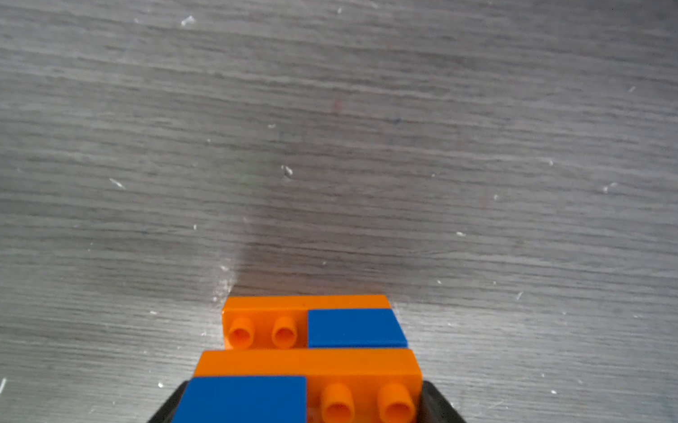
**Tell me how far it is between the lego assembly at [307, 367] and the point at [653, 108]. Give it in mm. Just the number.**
137

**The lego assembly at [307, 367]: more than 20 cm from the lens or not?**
No

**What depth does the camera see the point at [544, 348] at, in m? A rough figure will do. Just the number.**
0.13

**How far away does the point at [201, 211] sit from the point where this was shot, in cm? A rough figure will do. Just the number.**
11

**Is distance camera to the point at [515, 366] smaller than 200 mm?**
Yes

